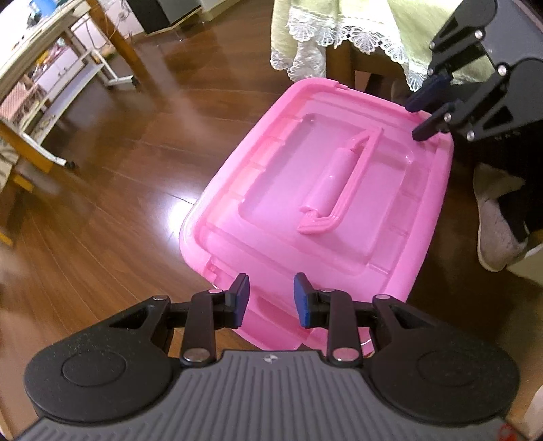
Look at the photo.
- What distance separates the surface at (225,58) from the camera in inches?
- ~37.8 inches
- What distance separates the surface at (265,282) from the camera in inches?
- ~7.0 inches
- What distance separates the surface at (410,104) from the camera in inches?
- ~7.5 inches
